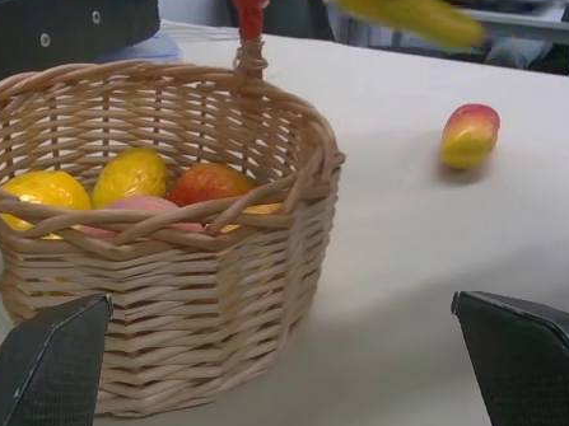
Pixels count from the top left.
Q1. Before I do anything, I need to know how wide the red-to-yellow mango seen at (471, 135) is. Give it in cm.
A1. Around 4 centimeters across.

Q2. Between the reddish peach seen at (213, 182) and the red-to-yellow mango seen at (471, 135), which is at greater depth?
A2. the red-to-yellow mango

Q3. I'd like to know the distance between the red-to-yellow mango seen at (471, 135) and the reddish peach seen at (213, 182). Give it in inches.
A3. It comes to 10 inches.

